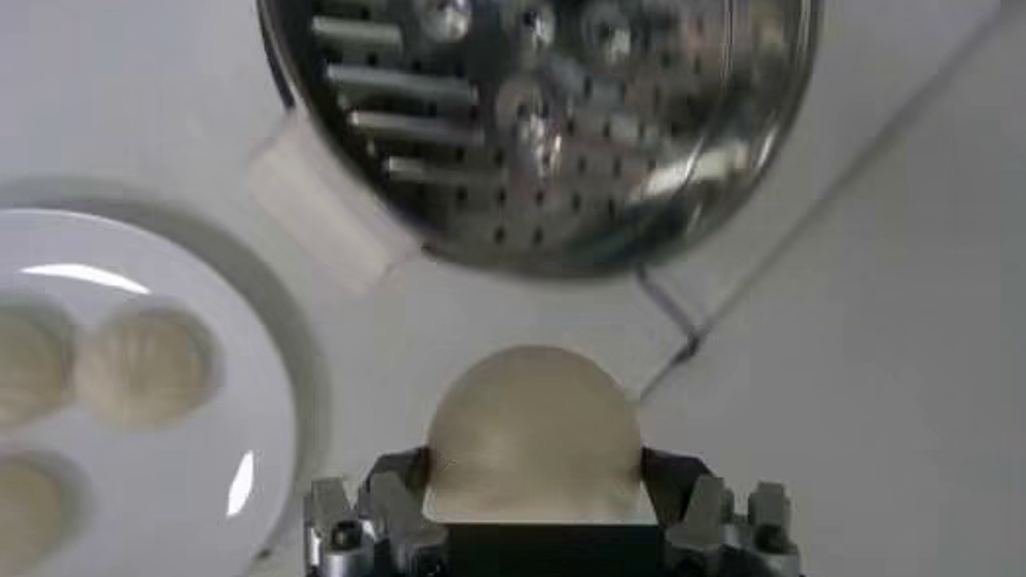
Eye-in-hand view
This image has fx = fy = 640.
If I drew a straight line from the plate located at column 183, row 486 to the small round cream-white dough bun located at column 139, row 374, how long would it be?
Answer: 9.2 centimetres
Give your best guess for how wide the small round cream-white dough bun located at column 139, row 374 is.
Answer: 9.2 centimetres
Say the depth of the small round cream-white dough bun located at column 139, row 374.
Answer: 46.5 centimetres
